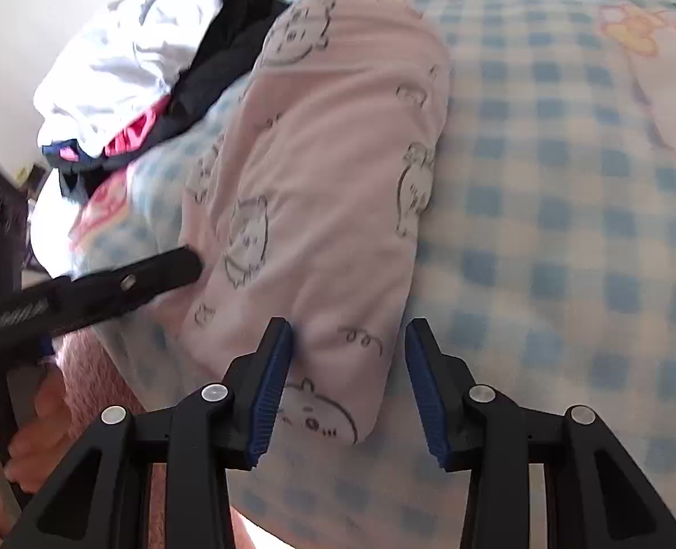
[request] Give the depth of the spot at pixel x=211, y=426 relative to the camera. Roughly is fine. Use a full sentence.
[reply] The camera's distance to the spot at pixel x=211, y=426 comes out to 7 cm.
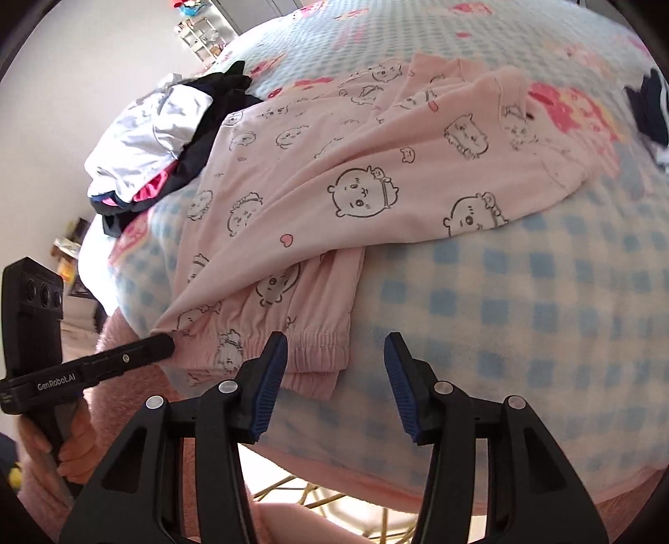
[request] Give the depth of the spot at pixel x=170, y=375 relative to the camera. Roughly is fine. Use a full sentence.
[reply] The camera's distance to the spot at pixel x=170, y=375 comes out to 20 cm.
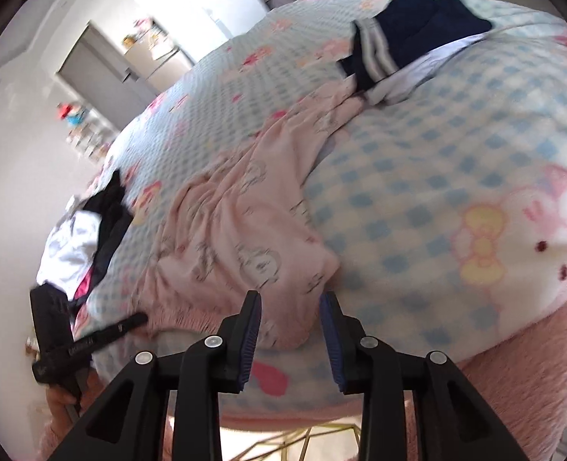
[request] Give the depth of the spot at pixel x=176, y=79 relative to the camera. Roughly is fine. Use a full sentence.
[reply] The camera's distance to the spot at pixel x=176, y=79 comes out to 178 cm.
